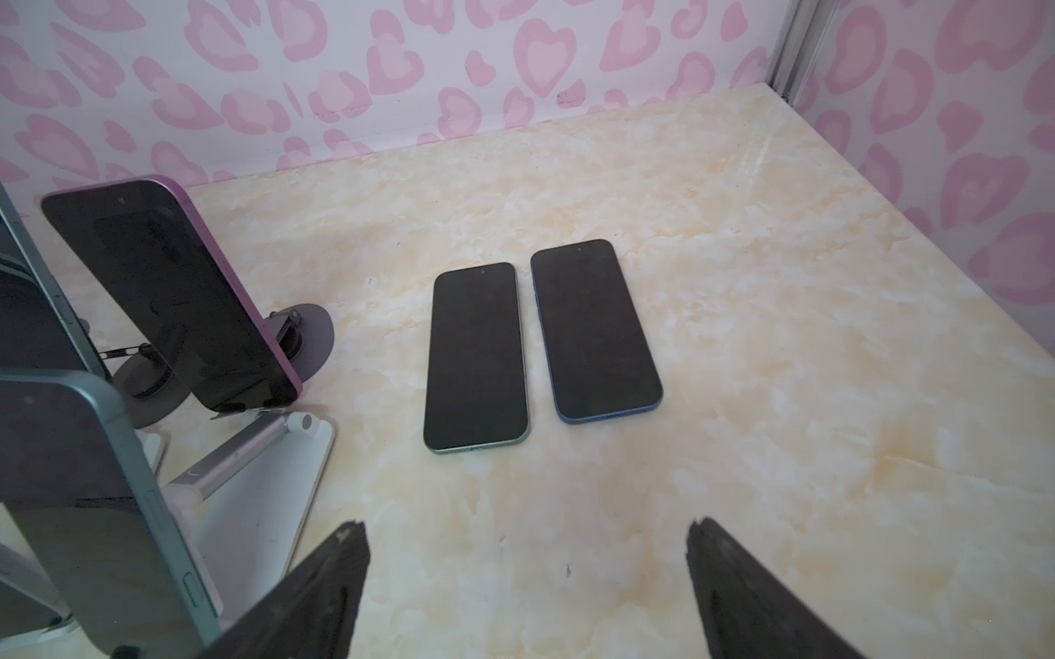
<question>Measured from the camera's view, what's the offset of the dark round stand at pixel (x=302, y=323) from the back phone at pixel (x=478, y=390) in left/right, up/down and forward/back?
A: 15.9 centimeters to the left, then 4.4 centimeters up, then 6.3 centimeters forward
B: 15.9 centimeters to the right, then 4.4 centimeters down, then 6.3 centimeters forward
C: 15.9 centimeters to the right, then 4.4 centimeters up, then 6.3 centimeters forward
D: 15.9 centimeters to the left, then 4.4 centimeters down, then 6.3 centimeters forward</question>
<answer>A</answer>
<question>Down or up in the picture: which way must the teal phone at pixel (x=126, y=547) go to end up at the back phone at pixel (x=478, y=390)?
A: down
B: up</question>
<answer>B</answer>
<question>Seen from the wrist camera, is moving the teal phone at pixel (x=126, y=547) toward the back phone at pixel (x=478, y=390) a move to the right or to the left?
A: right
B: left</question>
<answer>A</answer>
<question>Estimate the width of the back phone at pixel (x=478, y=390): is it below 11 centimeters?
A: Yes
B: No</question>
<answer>A</answer>
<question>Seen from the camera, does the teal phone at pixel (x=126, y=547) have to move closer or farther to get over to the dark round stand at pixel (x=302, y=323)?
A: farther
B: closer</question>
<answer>A</answer>
